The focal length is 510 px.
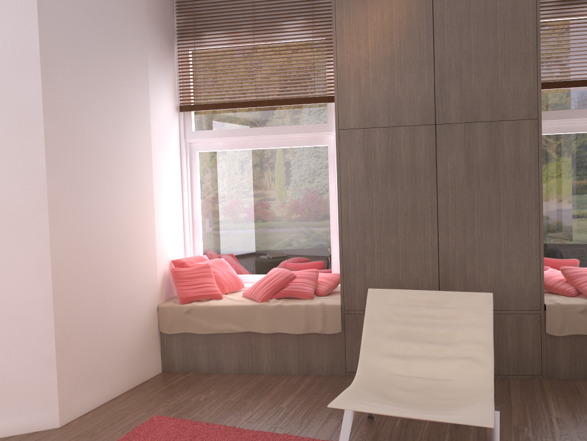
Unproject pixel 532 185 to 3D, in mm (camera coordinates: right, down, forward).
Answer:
(1642, -239, 3497)

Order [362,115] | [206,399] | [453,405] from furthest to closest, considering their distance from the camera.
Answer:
[362,115]
[206,399]
[453,405]

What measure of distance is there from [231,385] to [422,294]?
157 centimetres

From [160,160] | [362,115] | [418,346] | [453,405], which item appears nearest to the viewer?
[453,405]

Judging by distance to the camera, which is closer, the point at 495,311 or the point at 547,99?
the point at 495,311

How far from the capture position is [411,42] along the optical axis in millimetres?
3574

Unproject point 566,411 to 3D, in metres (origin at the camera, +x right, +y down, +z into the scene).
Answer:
(1.61, 1.13, 3.01)

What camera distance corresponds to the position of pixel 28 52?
115 inches

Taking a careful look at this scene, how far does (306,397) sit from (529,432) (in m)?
1.34

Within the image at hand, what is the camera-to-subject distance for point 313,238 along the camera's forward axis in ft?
14.6

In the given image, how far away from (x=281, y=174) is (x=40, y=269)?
2.15m

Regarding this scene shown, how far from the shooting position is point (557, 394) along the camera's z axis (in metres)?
3.27

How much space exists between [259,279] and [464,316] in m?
1.81

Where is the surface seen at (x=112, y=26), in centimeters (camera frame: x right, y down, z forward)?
(-125, -134, 351)

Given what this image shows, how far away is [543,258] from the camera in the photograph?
138 inches

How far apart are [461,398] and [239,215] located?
261cm

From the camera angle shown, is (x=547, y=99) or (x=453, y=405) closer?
(x=453, y=405)

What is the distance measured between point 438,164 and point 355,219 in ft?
2.29

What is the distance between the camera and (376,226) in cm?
367

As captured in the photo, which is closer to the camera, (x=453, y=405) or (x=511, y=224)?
(x=453, y=405)

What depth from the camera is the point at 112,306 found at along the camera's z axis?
11.3ft

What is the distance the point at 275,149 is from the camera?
4.48m

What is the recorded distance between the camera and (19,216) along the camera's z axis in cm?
292
